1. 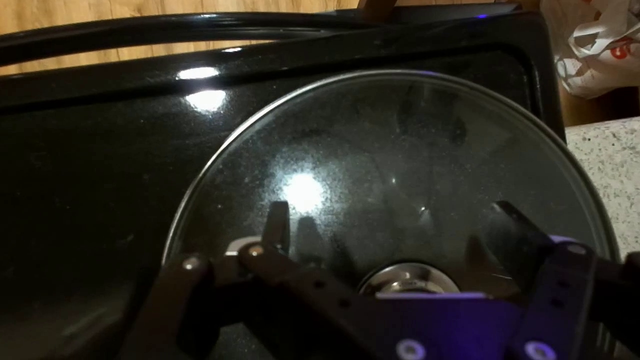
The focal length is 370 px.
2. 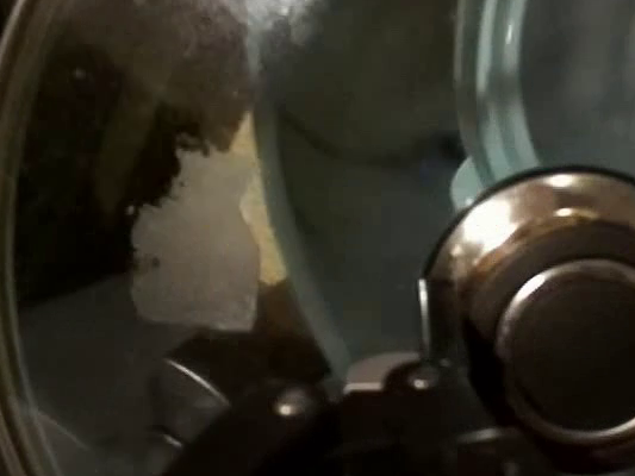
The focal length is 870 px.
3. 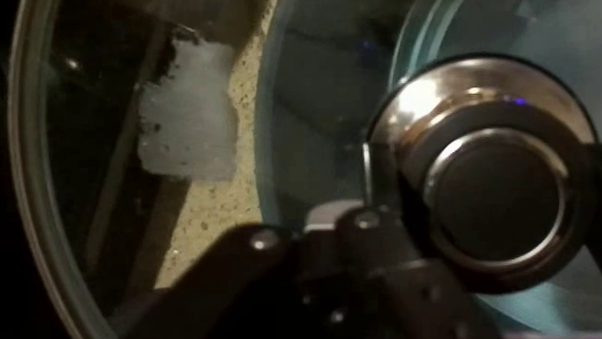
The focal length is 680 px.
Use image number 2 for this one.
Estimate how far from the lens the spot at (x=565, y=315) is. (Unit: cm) 15.1 cm
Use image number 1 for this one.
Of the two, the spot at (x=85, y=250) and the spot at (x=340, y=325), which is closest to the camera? the spot at (x=340, y=325)
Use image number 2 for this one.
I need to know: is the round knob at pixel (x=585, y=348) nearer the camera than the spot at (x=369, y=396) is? no
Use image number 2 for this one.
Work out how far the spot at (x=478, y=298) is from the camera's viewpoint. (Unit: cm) 15.4 cm
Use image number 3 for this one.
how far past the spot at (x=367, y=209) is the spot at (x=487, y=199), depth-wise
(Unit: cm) 2.1 cm
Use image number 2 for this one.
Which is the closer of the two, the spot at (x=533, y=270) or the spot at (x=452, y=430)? the spot at (x=452, y=430)
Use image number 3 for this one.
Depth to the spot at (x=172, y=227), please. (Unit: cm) 43.6 cm
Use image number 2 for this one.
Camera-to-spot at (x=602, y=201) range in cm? 16.0 cm
